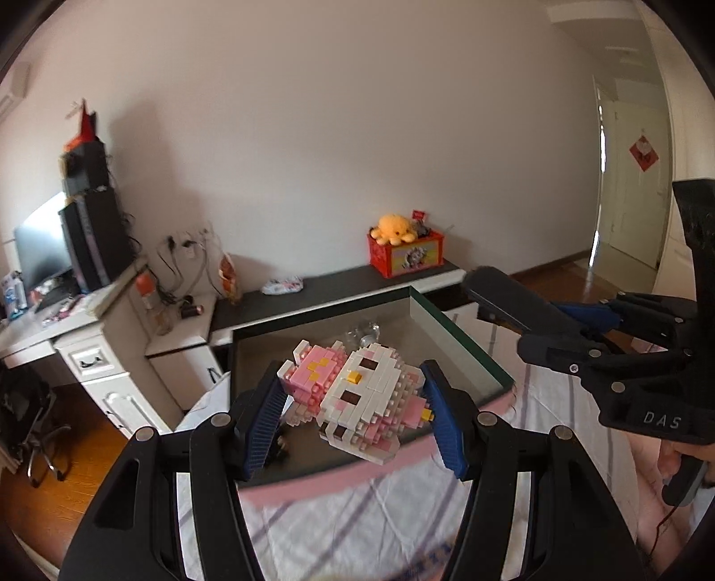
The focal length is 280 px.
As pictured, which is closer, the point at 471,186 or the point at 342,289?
the point at 342,289

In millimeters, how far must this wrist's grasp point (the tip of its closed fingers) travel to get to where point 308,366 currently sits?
34

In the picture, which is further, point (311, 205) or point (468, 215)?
point (468, 215)

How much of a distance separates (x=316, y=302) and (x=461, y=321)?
77.8cm

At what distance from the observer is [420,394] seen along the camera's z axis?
10.0 centimetres

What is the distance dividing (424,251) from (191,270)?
1101 millimetres

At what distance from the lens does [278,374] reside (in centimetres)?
10.0

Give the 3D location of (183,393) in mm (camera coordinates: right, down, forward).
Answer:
(-732, 430, 985)

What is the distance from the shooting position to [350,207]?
4.170ft

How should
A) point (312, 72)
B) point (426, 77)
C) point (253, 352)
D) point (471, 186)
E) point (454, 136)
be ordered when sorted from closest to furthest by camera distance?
point (253, 352), point (312, 72), point (426, 77), point (454, 136), point (471, 186)

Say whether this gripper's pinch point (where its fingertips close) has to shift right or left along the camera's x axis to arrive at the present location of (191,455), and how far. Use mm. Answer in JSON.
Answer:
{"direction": "left", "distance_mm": 42}

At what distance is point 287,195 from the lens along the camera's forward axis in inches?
45.51

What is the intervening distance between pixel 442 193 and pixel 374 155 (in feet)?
1.47

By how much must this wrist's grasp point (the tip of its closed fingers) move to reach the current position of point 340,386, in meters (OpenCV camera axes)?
(-0.004, -0.003, -0.040)

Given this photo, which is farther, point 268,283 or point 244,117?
point 268,283

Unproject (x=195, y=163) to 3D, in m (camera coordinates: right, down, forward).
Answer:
(-0.673, -0.564, 0.955)

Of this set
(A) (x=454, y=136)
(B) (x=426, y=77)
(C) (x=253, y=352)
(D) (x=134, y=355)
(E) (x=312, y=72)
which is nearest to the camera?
(C) (x=253, y=352)

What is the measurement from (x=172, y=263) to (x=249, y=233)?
39.8cm

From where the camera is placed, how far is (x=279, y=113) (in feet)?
3.22

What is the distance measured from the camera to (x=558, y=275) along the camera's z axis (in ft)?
6.35

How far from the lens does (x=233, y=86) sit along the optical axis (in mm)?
856

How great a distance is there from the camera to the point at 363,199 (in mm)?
1272

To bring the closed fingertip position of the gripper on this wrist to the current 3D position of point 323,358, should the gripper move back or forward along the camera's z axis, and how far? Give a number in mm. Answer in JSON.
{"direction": "back", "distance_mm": 25}

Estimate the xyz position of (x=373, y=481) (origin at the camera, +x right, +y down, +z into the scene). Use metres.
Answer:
(0.021, 0.176, 0.215)

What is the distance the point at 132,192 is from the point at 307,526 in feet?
4.46

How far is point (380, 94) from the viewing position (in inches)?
41.91

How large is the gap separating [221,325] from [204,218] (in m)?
0.48
